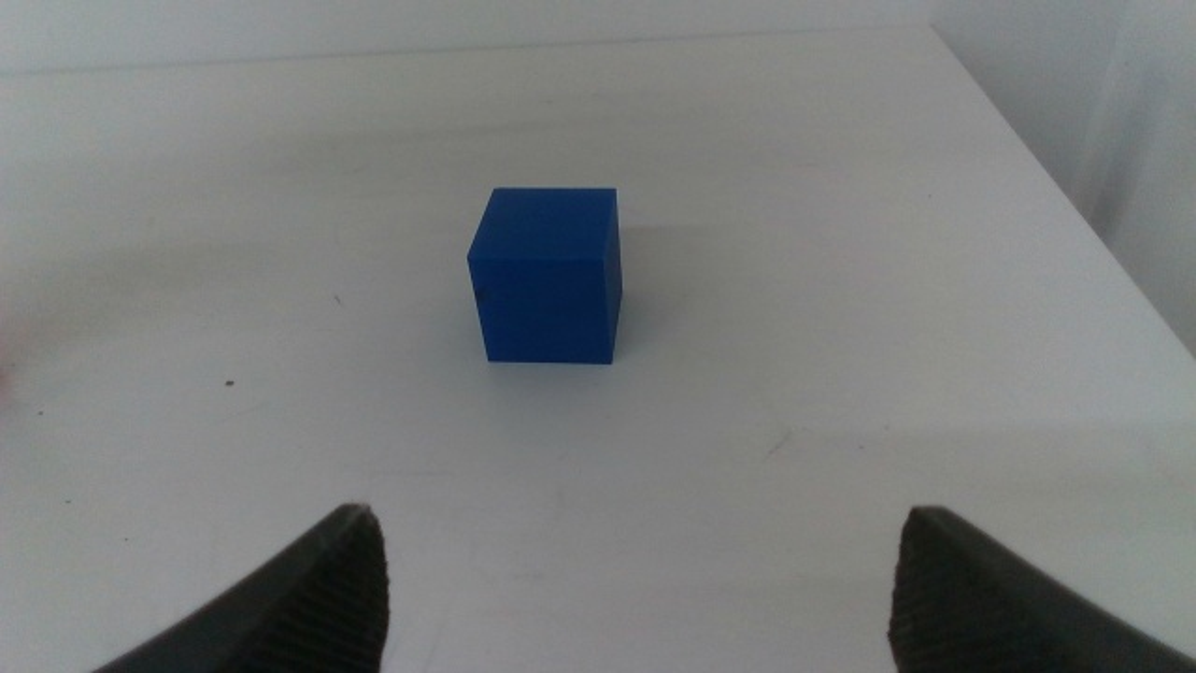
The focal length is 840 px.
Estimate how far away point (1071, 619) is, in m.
0.085
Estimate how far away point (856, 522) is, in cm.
26.6
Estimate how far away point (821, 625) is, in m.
0.239
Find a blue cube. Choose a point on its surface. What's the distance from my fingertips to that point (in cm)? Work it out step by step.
Where the fingertips would meet: pixel (637, 568), depth ≈ 11.9 cm
Blue cube: pixel (544, 275), depth ≈ 31.1 cm
Forward = object depth - fingertip depth = 31.1 - 11.9 = 19.2 cm
Right of the fingertips ≈ -2.2 cm
Down from the fingertips ≈ -5.6 cm
Total distance = sqrt(forward^2 + right^2 + down^2) = sqrt(19.2^2 + (-2.2)^2 + (-5.6)^2) = 20.1 cm
